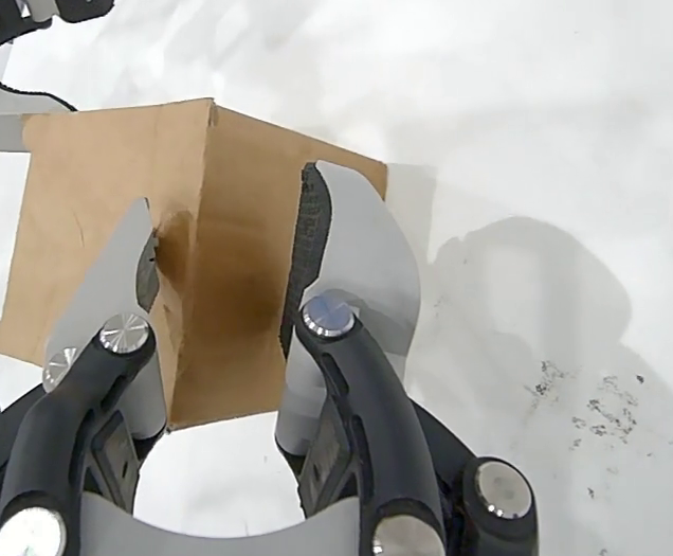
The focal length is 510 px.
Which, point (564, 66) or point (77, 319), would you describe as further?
point (564, 66)

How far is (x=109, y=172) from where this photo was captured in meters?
0.125

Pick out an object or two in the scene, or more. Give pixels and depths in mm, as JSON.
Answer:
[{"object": "carton wall", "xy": [89, 207], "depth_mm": 128}]

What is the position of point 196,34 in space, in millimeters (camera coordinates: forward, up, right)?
(251, 130, -77)

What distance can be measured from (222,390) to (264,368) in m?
0.012

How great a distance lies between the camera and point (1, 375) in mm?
389

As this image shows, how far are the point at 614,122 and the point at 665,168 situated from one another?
0.017 metres

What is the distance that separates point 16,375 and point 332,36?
34.9 centimetres

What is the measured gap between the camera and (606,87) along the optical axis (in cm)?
13.5

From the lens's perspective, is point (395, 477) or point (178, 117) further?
point (178, 117)

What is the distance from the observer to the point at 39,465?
65 mm

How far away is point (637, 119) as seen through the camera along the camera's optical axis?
0.131 metres

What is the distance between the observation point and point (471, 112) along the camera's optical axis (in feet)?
0.517

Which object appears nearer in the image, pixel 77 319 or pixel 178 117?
pixel 77 319

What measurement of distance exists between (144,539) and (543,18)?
0.516ft

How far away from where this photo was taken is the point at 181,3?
26.3 centimetres

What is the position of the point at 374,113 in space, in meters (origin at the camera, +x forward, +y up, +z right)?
(0.180, 0.058, 0.012)

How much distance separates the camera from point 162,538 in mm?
63
